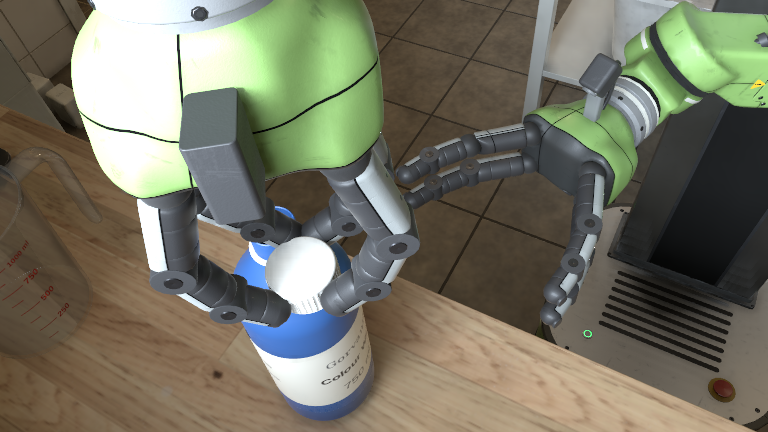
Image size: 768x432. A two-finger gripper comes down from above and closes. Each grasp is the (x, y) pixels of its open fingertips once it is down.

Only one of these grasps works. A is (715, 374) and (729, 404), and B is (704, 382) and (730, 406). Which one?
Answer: A

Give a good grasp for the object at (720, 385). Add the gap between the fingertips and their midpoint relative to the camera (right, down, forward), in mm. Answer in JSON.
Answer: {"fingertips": [[708, 378], [735, 401]], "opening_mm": 56, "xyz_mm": [631, 324, 1137]}

